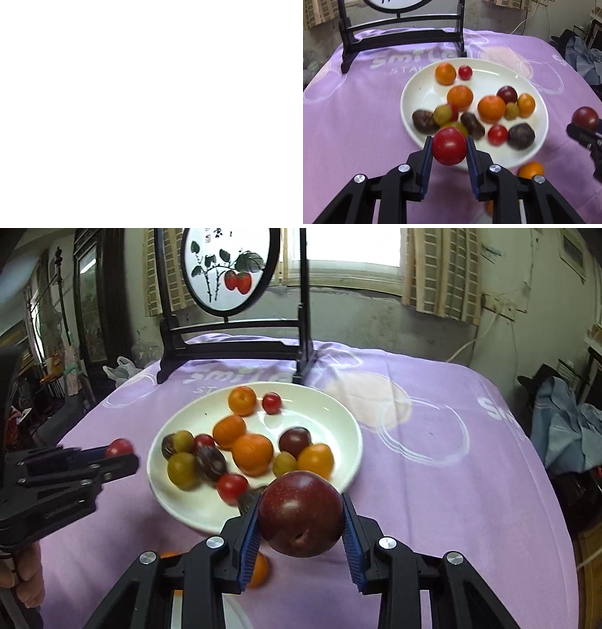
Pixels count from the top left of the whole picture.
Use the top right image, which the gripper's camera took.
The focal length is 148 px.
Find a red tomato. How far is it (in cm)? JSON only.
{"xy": [449, 149], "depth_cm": 10.2}
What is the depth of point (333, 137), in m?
0.198
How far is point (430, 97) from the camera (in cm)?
27.3
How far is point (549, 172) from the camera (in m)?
0.178
